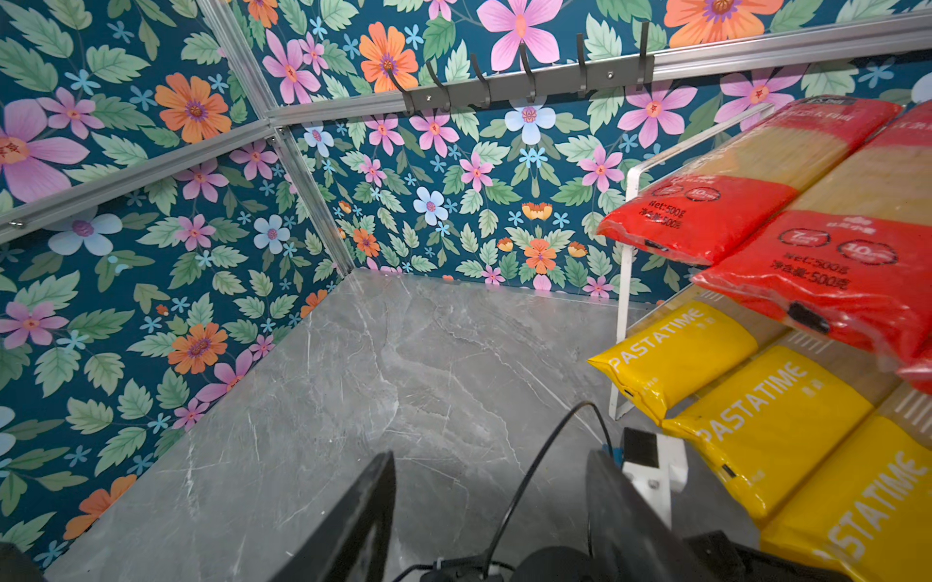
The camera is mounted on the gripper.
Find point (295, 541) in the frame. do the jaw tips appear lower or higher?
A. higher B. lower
A
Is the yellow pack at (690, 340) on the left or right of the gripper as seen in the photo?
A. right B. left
A
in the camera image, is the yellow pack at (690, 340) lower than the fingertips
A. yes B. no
B
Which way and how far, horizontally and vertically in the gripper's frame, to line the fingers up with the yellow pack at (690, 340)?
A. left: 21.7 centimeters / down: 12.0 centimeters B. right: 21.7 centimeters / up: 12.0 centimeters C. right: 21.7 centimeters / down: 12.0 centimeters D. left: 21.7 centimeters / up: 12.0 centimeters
C
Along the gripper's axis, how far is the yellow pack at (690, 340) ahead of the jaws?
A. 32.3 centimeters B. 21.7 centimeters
B
